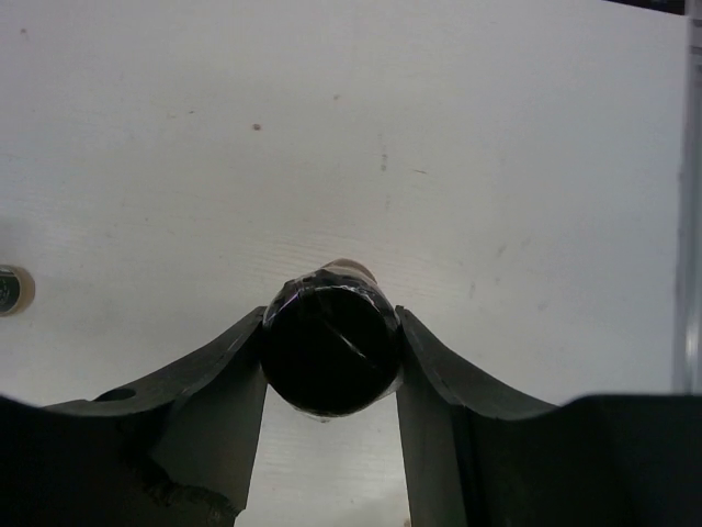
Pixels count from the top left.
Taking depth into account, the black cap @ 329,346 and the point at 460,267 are 0.28 m apart.
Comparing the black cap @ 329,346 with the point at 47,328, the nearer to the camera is the black cap @ 329,346.
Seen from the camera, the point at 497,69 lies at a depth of 0.40 m.
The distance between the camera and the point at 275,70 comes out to 0.38 m.
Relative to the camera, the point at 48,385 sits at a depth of 0.34 m.
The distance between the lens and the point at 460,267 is 0.38 m.
